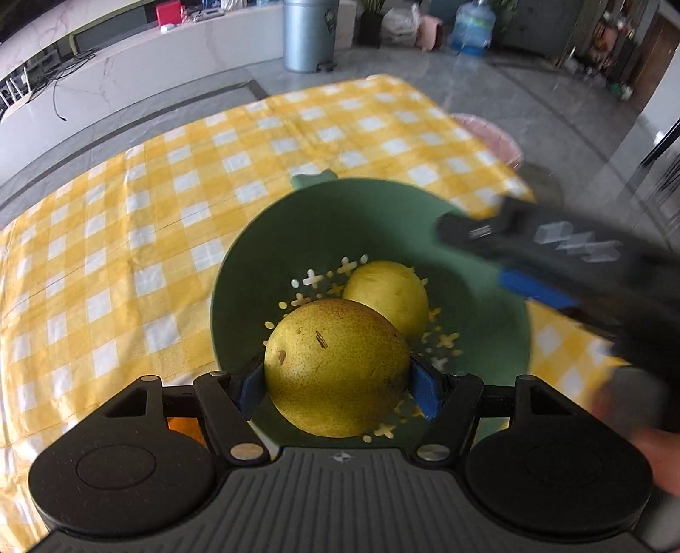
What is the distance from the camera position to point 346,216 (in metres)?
0.231

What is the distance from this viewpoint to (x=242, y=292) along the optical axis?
188 mm

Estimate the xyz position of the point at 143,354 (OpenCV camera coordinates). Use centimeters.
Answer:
(-16.2, 5.8, 21.7)

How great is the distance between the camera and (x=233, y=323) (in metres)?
0.176

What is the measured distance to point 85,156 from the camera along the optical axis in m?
0.905

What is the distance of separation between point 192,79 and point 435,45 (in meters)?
1.423

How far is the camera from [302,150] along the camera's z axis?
1.116ft

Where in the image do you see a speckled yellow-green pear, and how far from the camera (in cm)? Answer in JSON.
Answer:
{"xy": [336, 362], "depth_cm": 10.6}

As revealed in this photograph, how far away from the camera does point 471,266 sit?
223 mm

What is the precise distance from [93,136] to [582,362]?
5.539ft

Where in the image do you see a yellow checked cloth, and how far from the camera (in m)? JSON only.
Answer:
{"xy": [128, 255], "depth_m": 0.257}

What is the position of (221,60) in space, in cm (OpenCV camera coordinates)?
(-56.5, -104.7, 113.8)

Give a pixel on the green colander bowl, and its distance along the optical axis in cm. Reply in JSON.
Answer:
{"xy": [264, 238], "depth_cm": 19.8}

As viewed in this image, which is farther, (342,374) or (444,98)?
(444,98)

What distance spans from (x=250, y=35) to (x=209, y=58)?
217 millimetres

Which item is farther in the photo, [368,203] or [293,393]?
[368,203]

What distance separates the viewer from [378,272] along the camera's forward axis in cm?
21.4

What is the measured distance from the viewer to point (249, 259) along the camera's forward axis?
0.629ft

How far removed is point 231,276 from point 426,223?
0.473ft

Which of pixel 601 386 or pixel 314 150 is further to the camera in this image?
pixel 314 150
